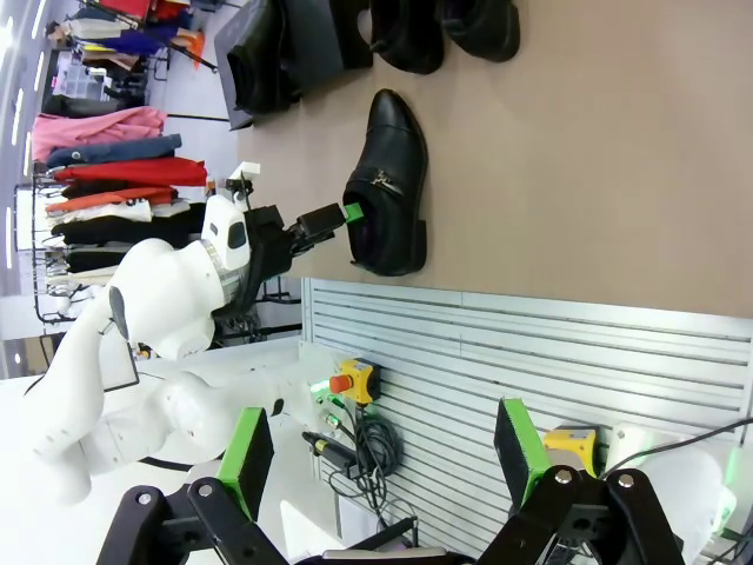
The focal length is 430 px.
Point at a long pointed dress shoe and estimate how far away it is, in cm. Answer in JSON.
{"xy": [386, 187], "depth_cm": 53.9}
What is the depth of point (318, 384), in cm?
95.6
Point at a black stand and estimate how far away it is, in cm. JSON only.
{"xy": [322, 47], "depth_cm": 61.3}
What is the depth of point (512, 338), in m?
0.655
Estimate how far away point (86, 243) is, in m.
1.565
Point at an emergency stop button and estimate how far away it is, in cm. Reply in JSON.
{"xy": [345, 384], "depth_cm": 87.8}
